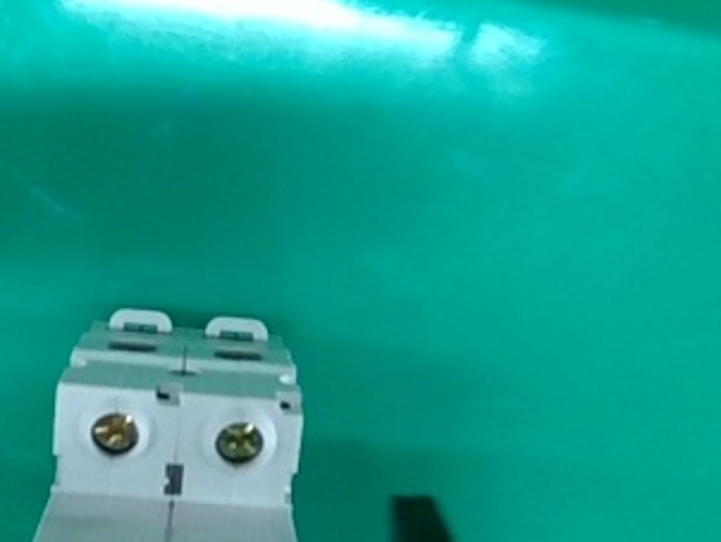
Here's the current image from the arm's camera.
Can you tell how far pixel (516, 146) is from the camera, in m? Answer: ~0.174m.
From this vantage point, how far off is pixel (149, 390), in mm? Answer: ~133mm.
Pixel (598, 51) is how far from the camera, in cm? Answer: ~17.3cm.
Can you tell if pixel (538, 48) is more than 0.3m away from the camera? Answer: No.
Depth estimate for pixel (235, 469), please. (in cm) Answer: ~13.6cm.
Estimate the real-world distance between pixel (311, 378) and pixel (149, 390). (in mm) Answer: ~50mm.
